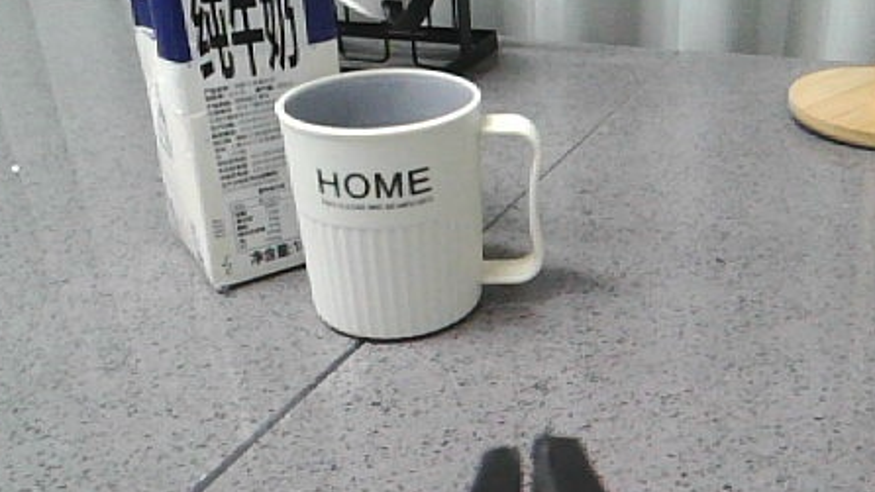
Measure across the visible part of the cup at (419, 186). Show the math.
Real size ≈ 11.3 cm
Edges: (396, 69), (446, 325)
Size in the image = √((446 - 396)² + (325 - 69)²) = 261 px
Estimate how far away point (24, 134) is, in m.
0.651
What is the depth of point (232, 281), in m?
0.456
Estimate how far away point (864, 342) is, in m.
0.399
